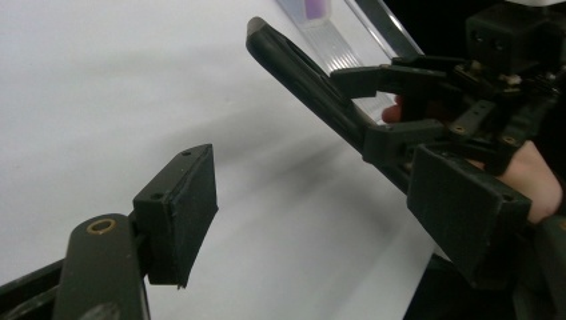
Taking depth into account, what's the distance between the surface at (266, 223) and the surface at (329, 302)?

0.078m.

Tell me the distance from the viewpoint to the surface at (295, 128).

0.292m.

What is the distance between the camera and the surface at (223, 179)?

0.222m.

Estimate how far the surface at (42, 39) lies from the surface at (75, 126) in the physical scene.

0.070m.

